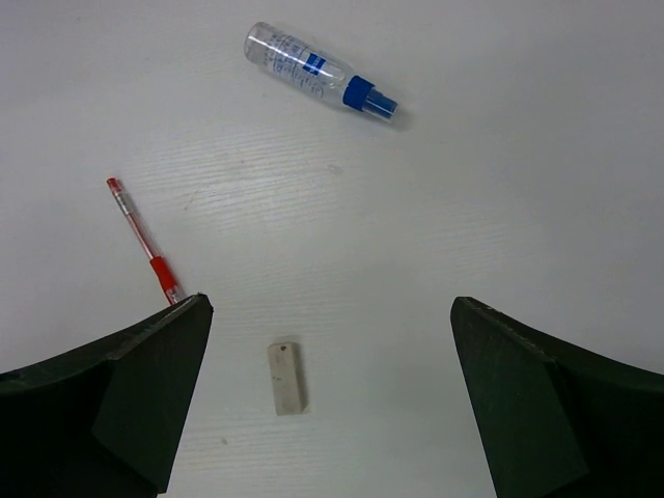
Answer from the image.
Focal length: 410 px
Work out how far the gripper fingertips are from the small beige eraser block. Measure in centimetres.
Answer: 17.7cm.
if the hand moves 30cm straight ahead, does it still fall short of the red pen
Answer: No.
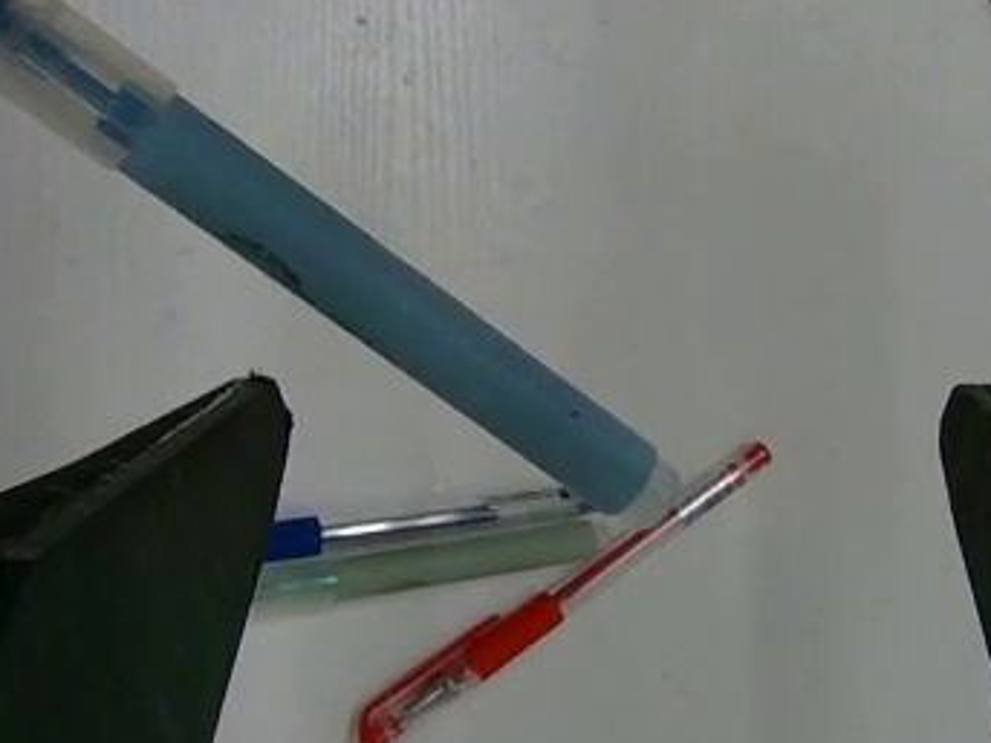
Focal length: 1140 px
Work out how far the gripper fingertips are from the light-blue pen at (1, 21). Measure in centimetres.
Answer: 8.3cm.
if the hand moves 2cm straight ahead, does it still fall short of the red pen at (504, 640)
Answer: Yes.
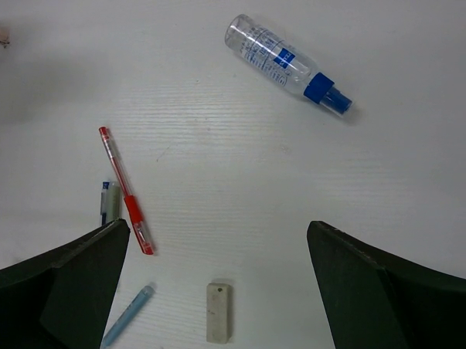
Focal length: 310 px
Work out how far the gripper fingertips are from the blue pen at (147, 291). Measure in centimetres.
Answer: 20.4cm.
